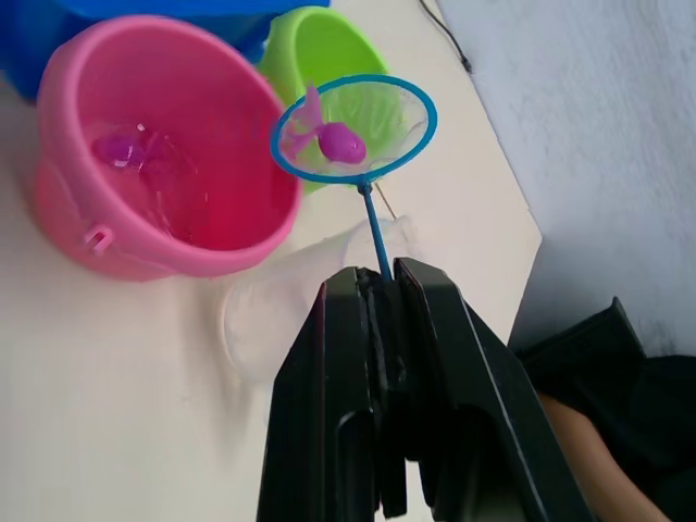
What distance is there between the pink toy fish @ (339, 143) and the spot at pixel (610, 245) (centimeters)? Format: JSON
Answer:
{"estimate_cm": 74.2}
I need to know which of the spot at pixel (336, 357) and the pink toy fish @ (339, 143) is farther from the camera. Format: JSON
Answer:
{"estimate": "pink toy fish @ (339, 143)"}
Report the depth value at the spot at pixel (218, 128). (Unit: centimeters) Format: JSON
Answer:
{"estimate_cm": 22.9}
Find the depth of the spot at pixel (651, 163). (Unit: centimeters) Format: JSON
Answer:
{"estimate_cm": 66.3}
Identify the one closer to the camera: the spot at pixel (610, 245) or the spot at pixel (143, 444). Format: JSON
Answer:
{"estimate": "spot at pixel (143, 444)"}
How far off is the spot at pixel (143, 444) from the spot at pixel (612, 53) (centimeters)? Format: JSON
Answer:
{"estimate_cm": 73.7}
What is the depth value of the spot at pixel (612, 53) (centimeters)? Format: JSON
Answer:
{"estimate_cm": 60.9}
